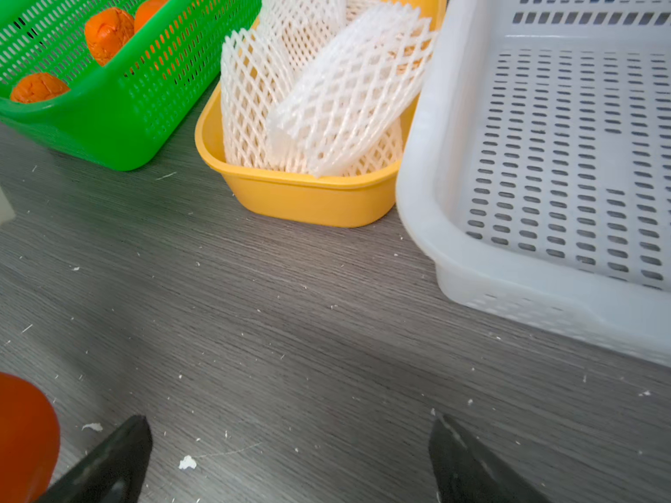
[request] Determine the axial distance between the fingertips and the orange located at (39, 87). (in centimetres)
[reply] 28.5 centimetres
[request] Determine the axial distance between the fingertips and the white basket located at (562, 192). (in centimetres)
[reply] 14.5 centimetres
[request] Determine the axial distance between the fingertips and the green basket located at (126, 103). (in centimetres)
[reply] 21.4 centimetres
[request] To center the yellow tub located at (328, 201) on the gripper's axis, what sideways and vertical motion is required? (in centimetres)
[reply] right 2.1 centimetres, then up 3.5 centimetres
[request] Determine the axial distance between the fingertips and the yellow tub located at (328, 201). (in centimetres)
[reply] 12.8 centimetres
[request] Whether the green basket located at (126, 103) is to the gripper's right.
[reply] no
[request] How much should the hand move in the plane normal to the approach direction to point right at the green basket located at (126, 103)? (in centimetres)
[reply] left 14.5 centimetres, then up 9.0 centimetres
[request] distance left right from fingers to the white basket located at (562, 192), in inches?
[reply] right 7.5 inches
